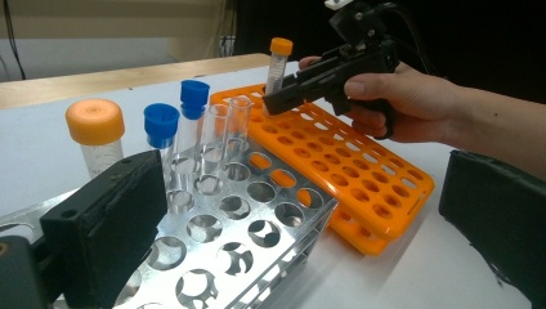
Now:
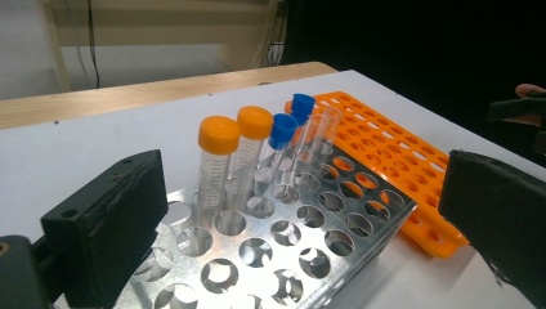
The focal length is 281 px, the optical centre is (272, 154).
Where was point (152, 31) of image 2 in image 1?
[87, 22]
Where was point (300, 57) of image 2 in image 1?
[252, 51]
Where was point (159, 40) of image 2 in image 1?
[96, 32]
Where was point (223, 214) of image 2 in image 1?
hidden
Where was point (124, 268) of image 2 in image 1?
on the gripper
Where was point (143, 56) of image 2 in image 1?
[82, 50]
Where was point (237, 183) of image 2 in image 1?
hidden
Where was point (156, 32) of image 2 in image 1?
[92, 24]
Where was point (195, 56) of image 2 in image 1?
[142, 50]
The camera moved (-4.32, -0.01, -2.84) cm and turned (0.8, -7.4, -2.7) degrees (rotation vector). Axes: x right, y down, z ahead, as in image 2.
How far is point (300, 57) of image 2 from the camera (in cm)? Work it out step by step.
In image 1: (252, 51)
Lens distortion: small
With the camera's turn undone = (252, 51) rotated by (-0.8, 7.4, 2.7) degrees = (293, 55)
Parallax in x = 293 - 300 = -7 px, too small to triangulate
Depth ≈ 151.7 cm
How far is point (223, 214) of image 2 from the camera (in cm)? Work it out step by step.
In image 1: hidden, so can't triangulate
Depth ≈ 16.8 cm
